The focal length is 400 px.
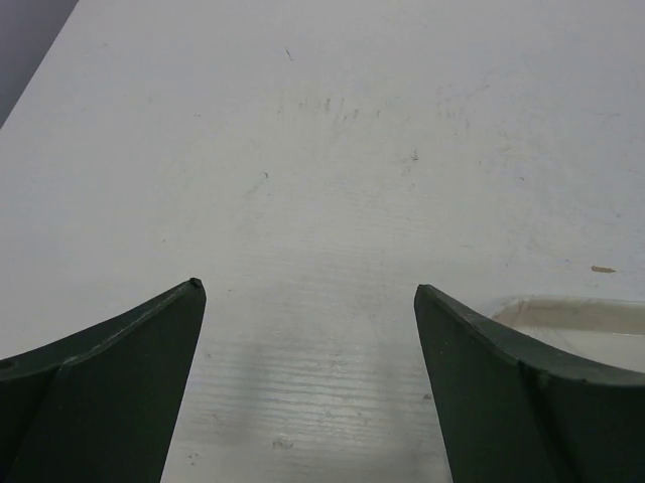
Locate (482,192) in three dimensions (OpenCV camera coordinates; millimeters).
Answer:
(99, -33, 241)

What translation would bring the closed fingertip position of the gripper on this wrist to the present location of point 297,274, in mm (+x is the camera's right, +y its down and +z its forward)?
(-7, -2, 70)

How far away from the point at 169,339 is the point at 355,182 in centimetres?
15.9

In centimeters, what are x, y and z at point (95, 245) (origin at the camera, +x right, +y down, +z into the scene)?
(-13.2, -0.1, 23.1)

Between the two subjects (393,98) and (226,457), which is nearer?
(226,457)

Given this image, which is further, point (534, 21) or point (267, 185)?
point (534, 21)

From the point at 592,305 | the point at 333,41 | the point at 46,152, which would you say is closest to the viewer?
the point at 592,305

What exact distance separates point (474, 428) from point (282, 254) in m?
0.151

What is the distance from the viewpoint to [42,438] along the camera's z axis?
6.6cm

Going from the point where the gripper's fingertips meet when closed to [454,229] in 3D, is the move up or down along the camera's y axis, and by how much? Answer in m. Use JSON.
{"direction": "up", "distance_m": 0.026}

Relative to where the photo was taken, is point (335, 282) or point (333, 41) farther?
point (333, 41)

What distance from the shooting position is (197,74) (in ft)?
0.971

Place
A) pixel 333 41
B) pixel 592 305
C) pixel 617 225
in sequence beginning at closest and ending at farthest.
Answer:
1. pixel 592 305
2. pixel 617 225
3. pixel 333 41

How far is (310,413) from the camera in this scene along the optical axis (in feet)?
0.610

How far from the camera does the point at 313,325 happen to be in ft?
0.675

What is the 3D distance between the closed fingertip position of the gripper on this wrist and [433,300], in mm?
48

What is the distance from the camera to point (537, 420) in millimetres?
64

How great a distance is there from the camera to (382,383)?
191 mm

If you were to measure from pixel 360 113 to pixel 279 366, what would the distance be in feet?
0.581

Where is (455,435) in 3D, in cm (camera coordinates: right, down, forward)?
(3.6, 5.0, 10.5)

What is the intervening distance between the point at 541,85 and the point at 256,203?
22.2 centimetres

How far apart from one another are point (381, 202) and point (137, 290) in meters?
0.148

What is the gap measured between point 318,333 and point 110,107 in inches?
8.79

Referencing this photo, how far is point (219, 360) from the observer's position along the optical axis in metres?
0.198

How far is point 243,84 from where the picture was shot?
29.0 cm

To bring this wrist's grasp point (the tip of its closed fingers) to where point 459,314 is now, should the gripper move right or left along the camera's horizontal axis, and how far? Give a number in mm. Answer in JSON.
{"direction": "right", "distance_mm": 42}

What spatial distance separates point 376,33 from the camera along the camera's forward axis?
1.026ft
